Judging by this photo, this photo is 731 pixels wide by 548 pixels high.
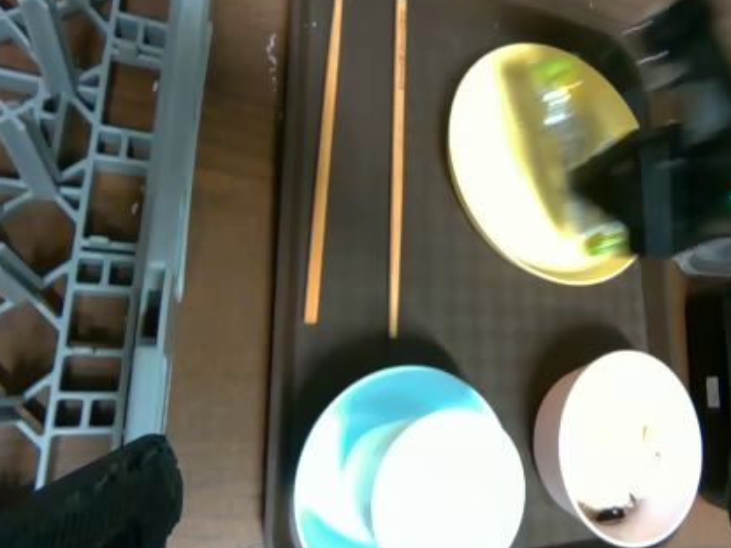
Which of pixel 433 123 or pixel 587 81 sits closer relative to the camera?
pixel 433 123

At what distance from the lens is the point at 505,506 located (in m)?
0.26

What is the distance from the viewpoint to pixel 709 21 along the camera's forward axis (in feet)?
0.84

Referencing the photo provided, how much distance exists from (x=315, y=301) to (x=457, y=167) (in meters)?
0.13

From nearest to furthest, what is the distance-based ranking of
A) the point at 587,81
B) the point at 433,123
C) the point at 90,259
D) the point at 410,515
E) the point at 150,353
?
the point at 150,353 < the point at 410,515 < the point at 90,259 < the point at 433,123 < the point at 587,81

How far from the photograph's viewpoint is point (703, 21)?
10.15 inches

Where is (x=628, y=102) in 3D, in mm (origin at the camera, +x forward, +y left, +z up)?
(454, -222, 145)

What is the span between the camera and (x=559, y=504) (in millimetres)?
358

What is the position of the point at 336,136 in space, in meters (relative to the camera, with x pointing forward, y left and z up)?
(0.365, 0.017, 0.087)

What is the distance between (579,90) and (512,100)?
63 millimetres

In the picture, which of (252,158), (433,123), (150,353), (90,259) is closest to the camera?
(150,353)

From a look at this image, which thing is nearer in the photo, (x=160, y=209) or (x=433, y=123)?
(x=160, y=209)

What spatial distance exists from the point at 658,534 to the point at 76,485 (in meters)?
0.37

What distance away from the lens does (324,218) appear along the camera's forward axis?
1.154ft

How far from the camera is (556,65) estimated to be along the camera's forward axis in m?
0.42

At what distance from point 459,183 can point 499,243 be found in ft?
0.17

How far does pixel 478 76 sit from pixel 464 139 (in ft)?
0.16

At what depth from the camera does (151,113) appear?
330 millimetres

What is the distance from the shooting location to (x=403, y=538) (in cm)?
24.5

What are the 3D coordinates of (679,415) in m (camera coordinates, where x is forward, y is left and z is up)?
(0.371, -0.218, -0.099)

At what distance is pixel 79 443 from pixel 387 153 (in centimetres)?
23.3

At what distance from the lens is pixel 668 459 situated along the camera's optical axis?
1.210ft

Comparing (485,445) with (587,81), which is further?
(587,81)
